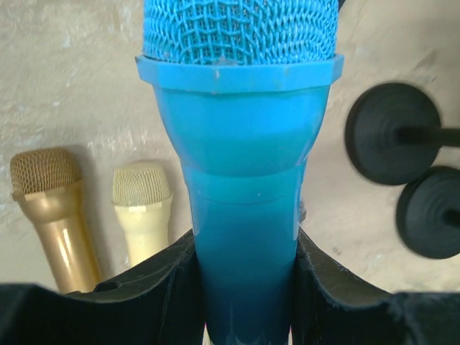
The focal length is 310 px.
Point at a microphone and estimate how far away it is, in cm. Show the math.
Location: (141, 188)
Opposite edges: (118, 218), (170, 203)
Apparent size = sqrt((170 - 118)^2 + (218 - 203)^2) = 54 px
Physical size ≈ 4.2 cm
Depth = focal length * physical size / apparent size = 310 * 4.2 / 54 = 24.1 cm
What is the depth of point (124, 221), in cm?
24.6
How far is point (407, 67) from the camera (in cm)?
32.5
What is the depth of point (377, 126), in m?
0.312
